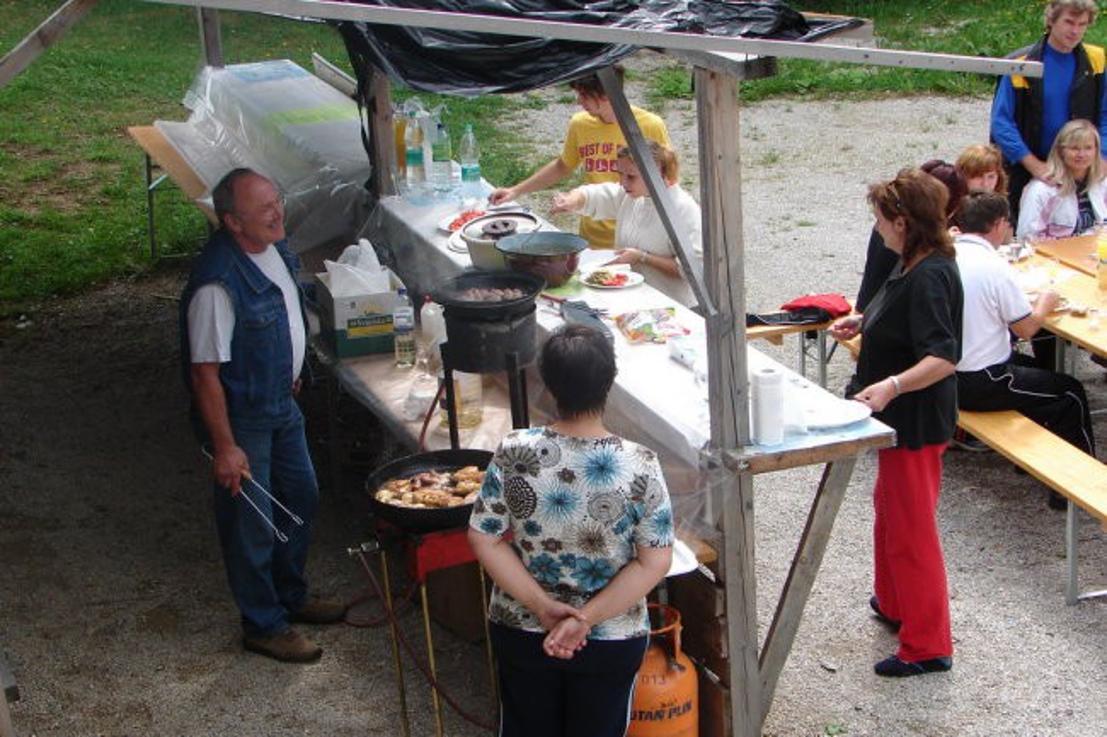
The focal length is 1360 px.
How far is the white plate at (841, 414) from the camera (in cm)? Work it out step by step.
Edges: (805, 422), (870, 410)
True span ≈ 21.2 cm
Span in the image = √((870 - 805)² + (422 - 410)²) = 66 px
Depth = focal length · true span / span in the image = 1360 · 21.2 / 66 = 436.8 cm
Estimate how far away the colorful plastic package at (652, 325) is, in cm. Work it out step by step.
Edges: (614, 317), (690, 332)
True span ≈ 30.5 cm
Span in the image = √((690 - 614)² + (332 - 317)²) = 77 px
Depth = focal length · true span / span in the image = 1360 · 30.5 / 77 = 538.7 cm
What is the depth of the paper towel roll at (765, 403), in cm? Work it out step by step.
Edges: (766, 369), (768, 446)
True span ≈ 23.5 cm
Span in the image = √((768 - 766)² + (446 - 369)²) = 77 px
Depth = focal length · true span / span in the image = 1360 · 23.5 / 77 = 415.1 cm
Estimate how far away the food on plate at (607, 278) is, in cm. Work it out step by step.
Edges: (587, 275), (627, 282)
True span ≈ 17.4 cm
Span in the image = √((627 - 587)² + (282 - 275)²) = 41 px
Depth = focal length · true span / span in the image = 1360 · 17.4 / 41 = 577.2 cm
